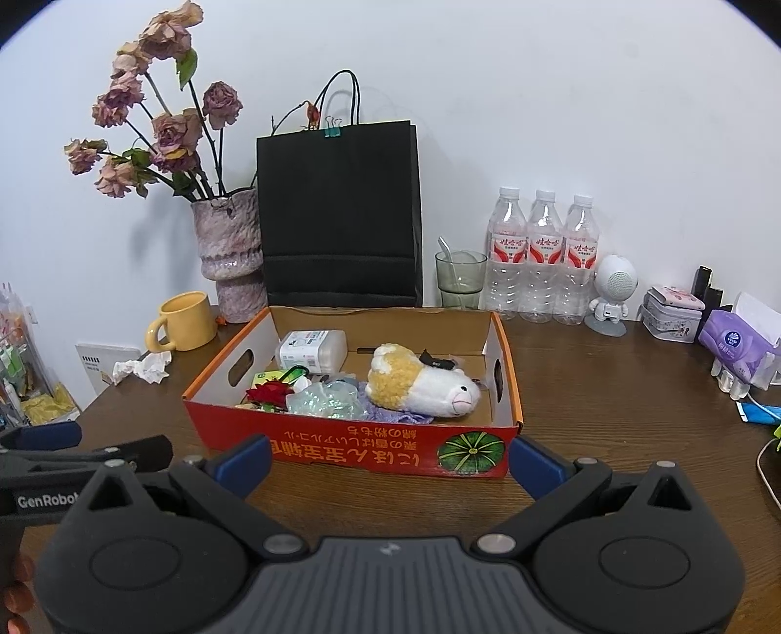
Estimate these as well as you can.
Q1. If a box is put right beside the white wipes pack at pixel (313, 349) on its left-hand side in the picture, is it horizontally closer to the yellow mug at pixel (183, 322) than the white wipes pack at pixel (313, 349) is?
A. no B. yes
A1. B. yes

Q2. If the crumpled white tissue at pixel (144, 368) and the white wipes pack at pixel (313, 349) were accidentally swapped, on which side of the white wipes pack at pixel (313, 349) would the crumpled white tissue at pixel (144, 368) then be, right or left?
A. left B. right
A2. B. right

